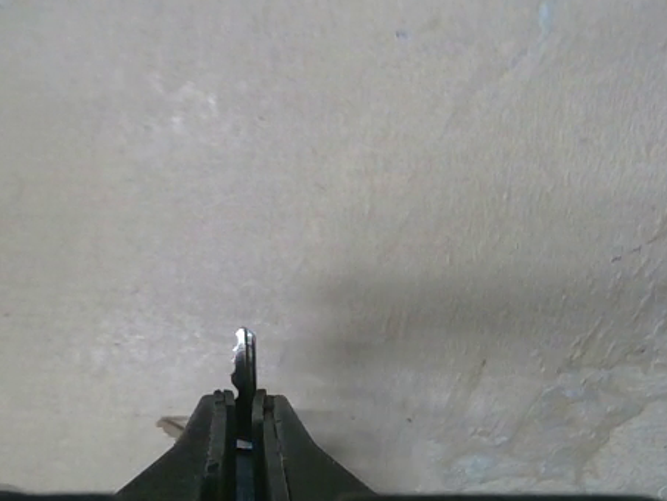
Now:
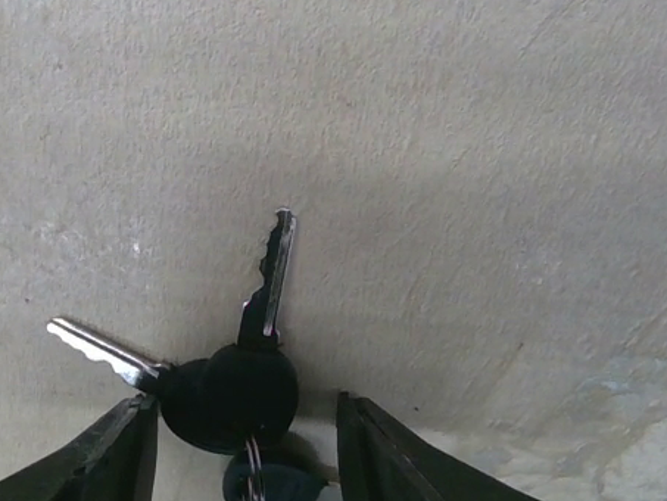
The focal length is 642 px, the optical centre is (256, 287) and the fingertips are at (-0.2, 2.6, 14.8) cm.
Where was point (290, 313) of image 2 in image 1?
[299, 344]
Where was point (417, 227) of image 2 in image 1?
[385, 273]
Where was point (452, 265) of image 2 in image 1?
[417, 299]
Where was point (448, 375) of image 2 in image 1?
[429, 390]
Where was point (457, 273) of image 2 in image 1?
[421, 304]
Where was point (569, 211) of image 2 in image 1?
[499, 251]
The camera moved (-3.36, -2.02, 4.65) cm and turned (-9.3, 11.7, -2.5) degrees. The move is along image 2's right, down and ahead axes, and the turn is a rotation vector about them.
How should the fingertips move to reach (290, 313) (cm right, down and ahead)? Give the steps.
In image 1: (299, 344)
Lens distortion: small
With the camera's turn undone = (299, 344) rotated by (9.3, -11.7, 2.5) degrees = (167, 238)
Disparity in x = 167 − 290 = -123 px
Pixels from centre = 167 − 256 = -89 px
Depth = (focal length × move right − pixels from centre × move ahead) / disparity = (642 × (-3.36) − (-89) × 4.65) / (-123) = (-2157.12 − (-413.85)) / (-123) = -1743.27 / (-123) = 14.2 cm
Right of the camera = (x − centre x) × depth / focal length = (290 − 256) × 14.2 / 642 = 0.8 cm
Down from the camera = (y − centre y) × depth / focal length = (313 − 287) × 14.2 / 642 = 0.6 cm
From the fingertips = (right, down, depth) − fingertips = (0.8, 0.6, 14.2) − (-0.2, 2.6, 14.8) = (1.0, -2.0, -0.6) cm
Between the fingers? no
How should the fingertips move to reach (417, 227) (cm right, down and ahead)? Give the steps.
In image 1: (385, 273)
Lens distortion: small
With the camera's turn undone = (385, 273) rotated by (9.3, -11.7, 2.5) degrees = (256, 171)
Disparity in x = 256 − 417 = -161 px
Pixels from centre = 256 − 256 = 0 px
Depth = (focal length × move right − pixels from centre × move ahead) / disparity = (642 × (-3.36) − 0 × 4.65) / (-161) = (-2157.12 − 0) / (-161) = -2157.12 / (-161) = 13.4 cm
Right of the camera = (x − centre x) × depth / focal length = (417 − 256) × 13.4 / 642 = 3.4 cm
Down from the camera = (y − centre y) × depth / focal length = (227 − 287) × 13.4 / 642 = -1.3 cm
From the fingertips = (right, down, depth) − fingertips = (3.4, -1.3, 13.4) − (-0.2, 2.6, 14.8) = (3.6, -3.9, -1.4) cm
Between the fingers? no
